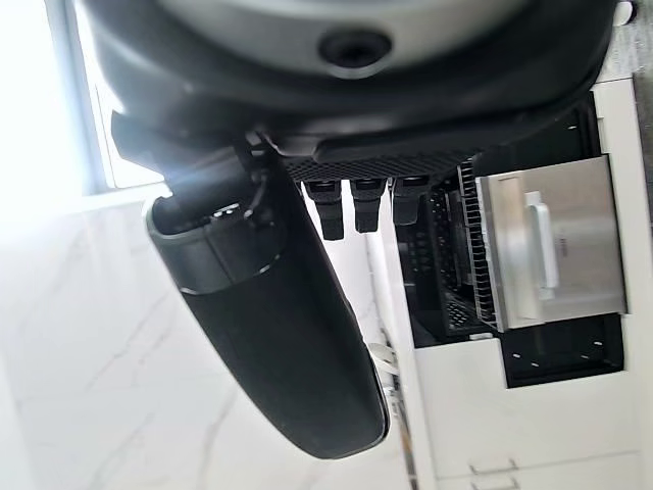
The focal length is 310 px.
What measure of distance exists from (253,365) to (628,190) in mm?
765

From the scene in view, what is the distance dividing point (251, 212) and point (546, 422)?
114.8 cm

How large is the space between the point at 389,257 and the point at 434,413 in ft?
1.568

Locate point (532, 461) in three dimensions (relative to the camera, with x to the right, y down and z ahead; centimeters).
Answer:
(59.8, 59.3, 88.2)

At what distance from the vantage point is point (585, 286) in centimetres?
56.8

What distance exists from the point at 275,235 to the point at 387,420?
0.247ft

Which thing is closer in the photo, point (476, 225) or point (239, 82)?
point (239, 82)

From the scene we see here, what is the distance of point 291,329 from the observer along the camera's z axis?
0.215 feet

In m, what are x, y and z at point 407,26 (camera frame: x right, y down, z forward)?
(0.011, -0.030, 0.040)

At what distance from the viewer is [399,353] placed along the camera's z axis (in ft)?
2.812

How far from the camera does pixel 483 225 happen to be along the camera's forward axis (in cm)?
57.6

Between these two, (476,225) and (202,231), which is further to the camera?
(476,225)

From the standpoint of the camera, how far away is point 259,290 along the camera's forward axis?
0.061m

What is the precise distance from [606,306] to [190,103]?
0.766m

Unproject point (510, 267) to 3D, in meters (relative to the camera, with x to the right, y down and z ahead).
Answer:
(0.347, 0.022, 0.574)

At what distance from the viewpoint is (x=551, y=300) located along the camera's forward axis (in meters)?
0.575

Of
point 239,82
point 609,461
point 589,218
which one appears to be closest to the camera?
point 239,82

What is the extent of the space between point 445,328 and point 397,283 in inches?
7.90

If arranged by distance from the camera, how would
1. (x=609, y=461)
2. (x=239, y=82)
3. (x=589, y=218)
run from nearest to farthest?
(x=239, y=82)
(x=589, y=218)
(x=609, y=461)

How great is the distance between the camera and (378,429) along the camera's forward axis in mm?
88

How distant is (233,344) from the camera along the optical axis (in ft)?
0.217

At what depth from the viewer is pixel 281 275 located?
61 mm

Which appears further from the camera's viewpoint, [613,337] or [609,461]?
[609,461]
